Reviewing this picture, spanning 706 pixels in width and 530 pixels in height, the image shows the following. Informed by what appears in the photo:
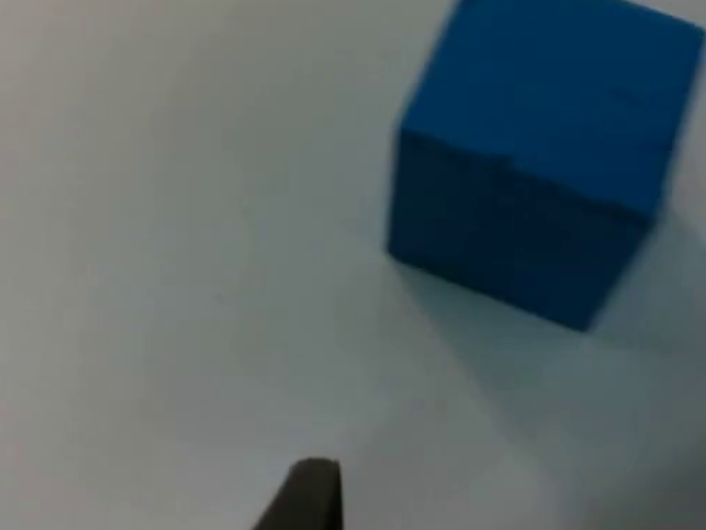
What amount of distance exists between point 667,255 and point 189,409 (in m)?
0.114

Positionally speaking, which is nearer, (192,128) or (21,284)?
(21,284)

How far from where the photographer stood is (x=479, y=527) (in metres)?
0.168

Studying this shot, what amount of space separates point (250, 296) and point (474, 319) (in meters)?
0.050

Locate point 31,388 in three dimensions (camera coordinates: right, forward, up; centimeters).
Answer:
(-6.5, 17.7, -2.5)

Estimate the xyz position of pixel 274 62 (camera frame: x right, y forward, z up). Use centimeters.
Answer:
(-2.0, 21.9, 5.1)

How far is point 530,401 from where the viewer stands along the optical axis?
18.1 centimetres

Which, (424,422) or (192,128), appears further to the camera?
(192,128)

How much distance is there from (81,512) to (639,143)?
4.90 inches

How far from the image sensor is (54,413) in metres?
0.174

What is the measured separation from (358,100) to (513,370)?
0.257ft

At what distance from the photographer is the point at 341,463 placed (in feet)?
0.567

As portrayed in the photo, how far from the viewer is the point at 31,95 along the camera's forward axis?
21.0 centimetres

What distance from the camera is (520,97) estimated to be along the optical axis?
15.7 centimetres

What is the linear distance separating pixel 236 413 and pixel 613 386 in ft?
0.264

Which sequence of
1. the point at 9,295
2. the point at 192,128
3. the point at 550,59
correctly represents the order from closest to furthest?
the point at 550,59
the point at 9,295
the point at 192,128

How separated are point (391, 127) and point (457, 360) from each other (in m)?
0.062

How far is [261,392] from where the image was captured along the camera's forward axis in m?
0.179

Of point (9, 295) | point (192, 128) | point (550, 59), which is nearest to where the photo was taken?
point (550, 59)

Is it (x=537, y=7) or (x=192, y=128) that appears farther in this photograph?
(x=192, y=128)

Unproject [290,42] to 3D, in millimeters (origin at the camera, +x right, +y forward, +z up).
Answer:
(-16, 222, 57)

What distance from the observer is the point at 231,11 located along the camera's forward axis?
226 millimetres

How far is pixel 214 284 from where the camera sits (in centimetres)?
19.0
